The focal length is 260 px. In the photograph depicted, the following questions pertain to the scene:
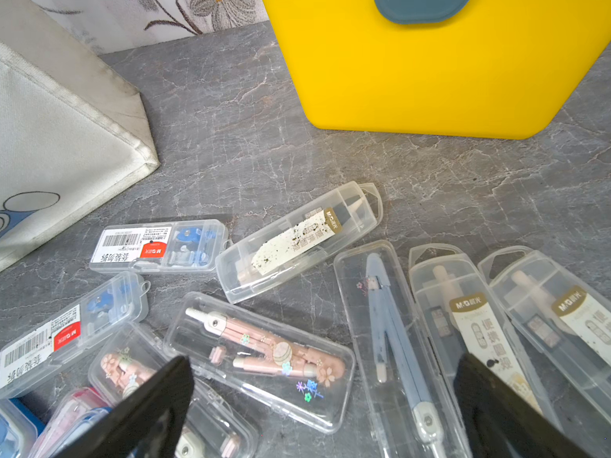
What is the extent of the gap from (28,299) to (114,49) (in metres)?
0.388

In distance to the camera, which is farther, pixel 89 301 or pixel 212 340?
pixel 89 301

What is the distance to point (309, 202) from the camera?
0.220m

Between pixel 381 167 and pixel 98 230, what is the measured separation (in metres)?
0.296

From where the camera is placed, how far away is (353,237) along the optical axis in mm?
203

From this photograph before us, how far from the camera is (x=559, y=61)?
0.143m

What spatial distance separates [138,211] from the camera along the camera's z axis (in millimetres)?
286

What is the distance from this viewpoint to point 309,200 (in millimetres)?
235

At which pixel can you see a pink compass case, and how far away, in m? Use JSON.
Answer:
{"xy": [263, 360], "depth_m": 0.186}

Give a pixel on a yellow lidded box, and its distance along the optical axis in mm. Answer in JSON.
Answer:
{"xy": [447, 68], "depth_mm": 164}

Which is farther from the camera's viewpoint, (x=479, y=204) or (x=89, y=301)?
(x=89, y=301)

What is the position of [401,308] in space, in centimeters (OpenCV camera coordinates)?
(6.7, 5.1, 18.1)

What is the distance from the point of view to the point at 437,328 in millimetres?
170

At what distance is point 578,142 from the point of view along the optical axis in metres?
0.190

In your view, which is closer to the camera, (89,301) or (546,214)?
(546,214)

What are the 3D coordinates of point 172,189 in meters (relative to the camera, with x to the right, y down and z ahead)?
(-0.139, -0.040, 0.286)

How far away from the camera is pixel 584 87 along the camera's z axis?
8.09 inches

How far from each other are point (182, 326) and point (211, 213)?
0.097 meters

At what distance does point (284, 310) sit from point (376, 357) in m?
0.072
